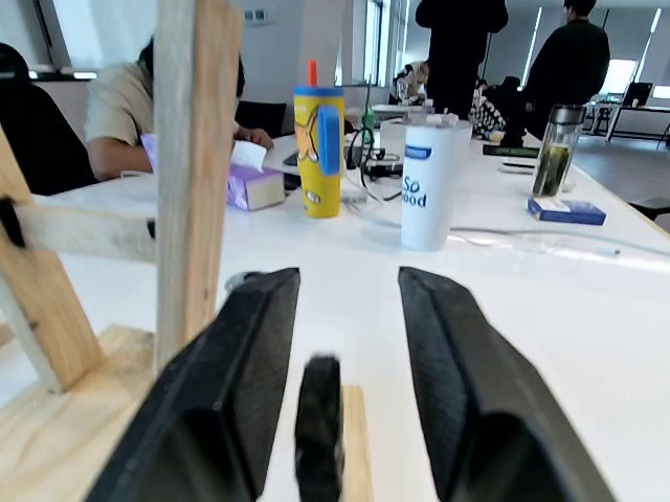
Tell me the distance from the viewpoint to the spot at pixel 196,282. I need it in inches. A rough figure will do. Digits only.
7

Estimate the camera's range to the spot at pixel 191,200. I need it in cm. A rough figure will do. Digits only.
15

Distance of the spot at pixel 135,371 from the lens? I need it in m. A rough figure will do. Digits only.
0.23

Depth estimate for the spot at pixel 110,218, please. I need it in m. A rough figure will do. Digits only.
0.17

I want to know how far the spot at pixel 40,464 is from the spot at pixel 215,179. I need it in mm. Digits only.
183

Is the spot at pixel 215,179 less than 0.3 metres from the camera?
yep

